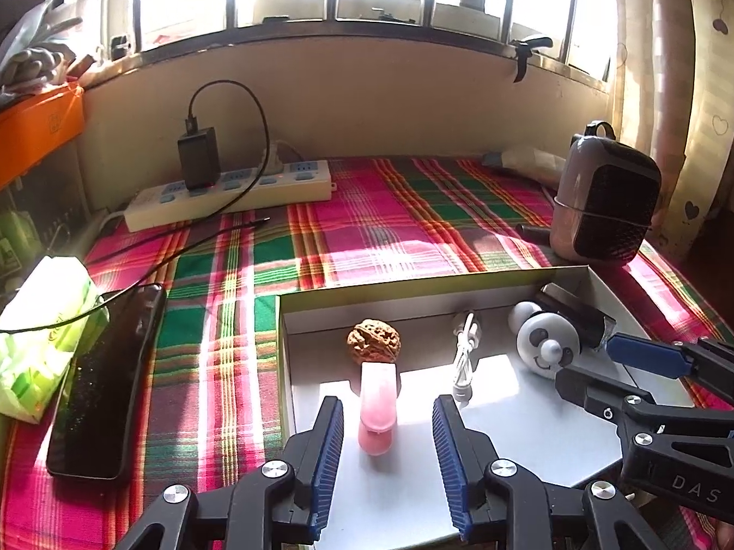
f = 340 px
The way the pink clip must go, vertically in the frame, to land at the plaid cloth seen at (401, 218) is up.
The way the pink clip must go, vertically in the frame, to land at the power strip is up.
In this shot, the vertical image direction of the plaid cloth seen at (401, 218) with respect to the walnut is up.
